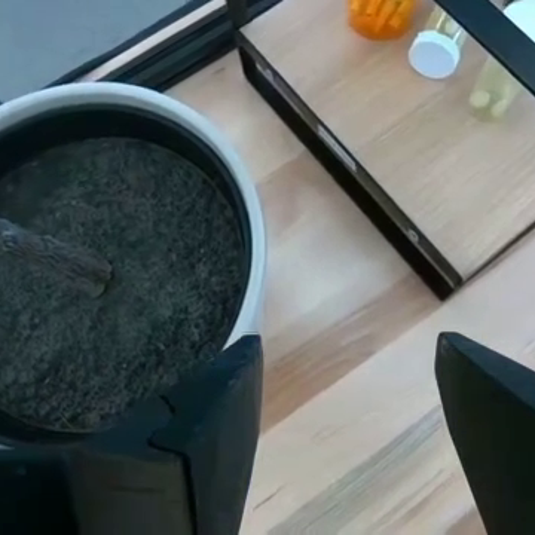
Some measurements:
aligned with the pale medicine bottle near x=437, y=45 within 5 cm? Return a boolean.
False
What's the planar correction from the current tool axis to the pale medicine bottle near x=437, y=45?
Right 5.9 cm, then up 8.2 cm
